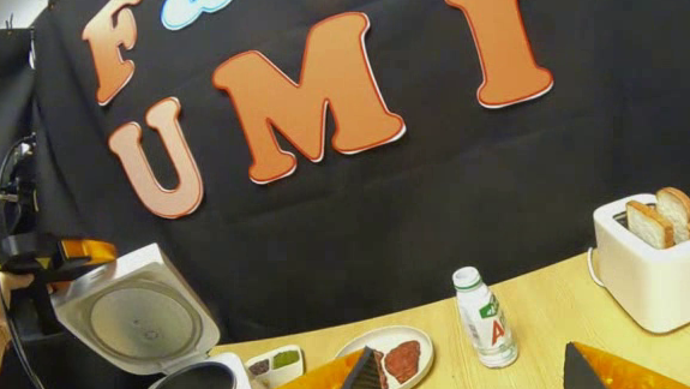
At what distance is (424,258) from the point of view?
2.686 ft

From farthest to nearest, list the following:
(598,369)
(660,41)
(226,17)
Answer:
(226,17), (660,41), (598,369)

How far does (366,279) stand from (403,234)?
0.514 ft

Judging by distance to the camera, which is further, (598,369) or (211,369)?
(211,369)

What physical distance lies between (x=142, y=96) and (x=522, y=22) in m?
0.908

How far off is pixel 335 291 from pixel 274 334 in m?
0.281

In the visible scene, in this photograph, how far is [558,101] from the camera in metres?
0.654

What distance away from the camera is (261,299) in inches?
38.10

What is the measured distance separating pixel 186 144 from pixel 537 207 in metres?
0.814

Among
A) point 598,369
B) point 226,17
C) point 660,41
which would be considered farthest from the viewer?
point 226,17

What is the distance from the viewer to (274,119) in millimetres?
789

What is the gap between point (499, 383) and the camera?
0.455 m

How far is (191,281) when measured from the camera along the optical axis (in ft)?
3.328

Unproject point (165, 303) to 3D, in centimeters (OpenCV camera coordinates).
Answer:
(-30.4, 19.1, 55.1)

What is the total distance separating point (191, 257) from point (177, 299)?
0.445m

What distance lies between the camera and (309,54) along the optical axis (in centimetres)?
73.1

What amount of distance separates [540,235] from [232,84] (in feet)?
2.521

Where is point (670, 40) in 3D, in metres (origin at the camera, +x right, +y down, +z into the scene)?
(0.659, -0.385, 0.532)

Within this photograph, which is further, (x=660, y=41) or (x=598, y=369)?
(x=660, y=41)

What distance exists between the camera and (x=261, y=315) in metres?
0.992

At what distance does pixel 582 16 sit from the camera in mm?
584

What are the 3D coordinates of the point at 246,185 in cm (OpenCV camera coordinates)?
(-22.7, -2.1, 85.9)

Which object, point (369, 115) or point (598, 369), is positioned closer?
point (598, 369)
